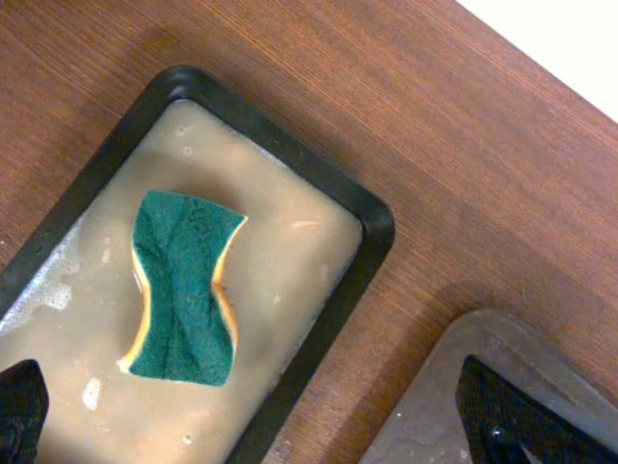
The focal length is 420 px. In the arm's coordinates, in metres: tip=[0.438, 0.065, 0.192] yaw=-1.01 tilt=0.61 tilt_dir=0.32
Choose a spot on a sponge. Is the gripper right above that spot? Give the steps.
Sponge: at (186, 227)
Where the gripper would land: (209, 324)
Error right in the image ~ -0.016 m
Error up in the image ~ 0.060 m
Image right, in the arm's axes = (cos(yaw), sin(yaw)) = (cos(-1.01), sin(-1.01)) = (0.532, -0.847)
Image up, in the arm's axes = (-sin(yaw), cos(yaw)) = (0.847, 0.532)
Move = error right * image right + error up * image up = -0.016 * (0.532, -0.847) + 0.060 * (0.847, 0.532) = (0.042, 0.045) m
Target = tip + move = (0.438, 0.065) + (0.042, 0.045) = (0.480, 0.110) m
Distance to move = sqrt(0.042**2 + 0.045**2) = 0.062 m
Lined up (within 0.02 m)? 0.062 >= 0.02, so no
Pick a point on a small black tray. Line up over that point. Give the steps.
Small black tray: at (180, 83)
Where the gripper would land: (209, 324)
Error right in the image ~ -0.022 m
Error up in the image ~ 0.158 m
Image right, in the arm's axes = (cos(yaw), sin(yaw)) = (cos(-1.01), sin(-1.01)) = (0.532, -0.847)
Image up, in the arm's axes = (-sin(yaw), cos(yaw)) = (0.847, 0.532)
Move = error right * image right + error up * image up = -0.022 * (0.532, -0.847) + 0.158 * (0.847, 0.532) = (0.122, 0.103) m
Target = tip + move = (0.438, 0.065) + (0.122, 0.103) = (0.560, 0.168) m
Distance to move = sqrt(0.122**2 + 0.103**2) = 0.160 m
Lined up to begin with (within 0.02 m)? 0.160 >= 0.02, so no
